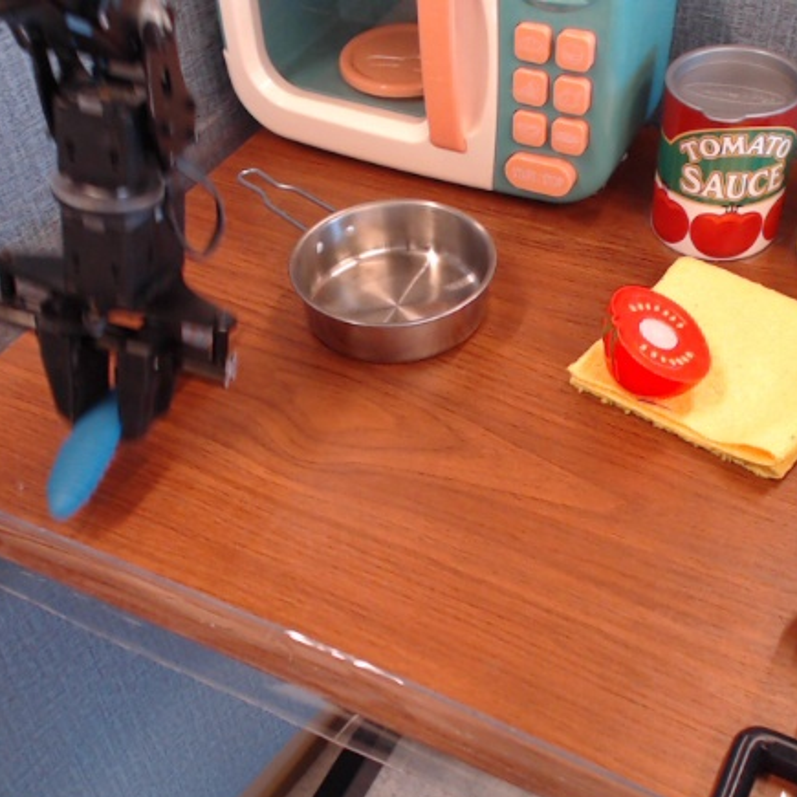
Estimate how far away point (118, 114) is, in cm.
38.3
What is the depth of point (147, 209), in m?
0.407
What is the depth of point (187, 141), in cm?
42.1
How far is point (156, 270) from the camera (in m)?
0.441
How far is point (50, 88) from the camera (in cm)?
39.1
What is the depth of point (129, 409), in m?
0.455
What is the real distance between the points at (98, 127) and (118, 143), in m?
0.008
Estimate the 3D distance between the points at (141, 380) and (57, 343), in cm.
3.7
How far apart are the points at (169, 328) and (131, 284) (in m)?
0.025
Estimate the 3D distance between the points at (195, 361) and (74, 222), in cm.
6.9
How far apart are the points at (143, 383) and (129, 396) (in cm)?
1.1
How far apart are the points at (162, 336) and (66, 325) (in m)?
0.040
